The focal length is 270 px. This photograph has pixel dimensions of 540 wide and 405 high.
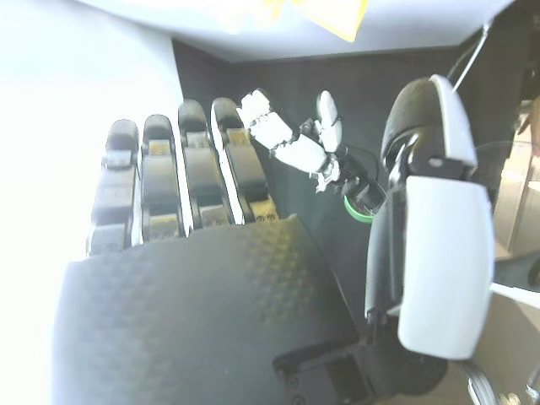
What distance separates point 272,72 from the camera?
0.795m

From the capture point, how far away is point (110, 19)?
0.474 m
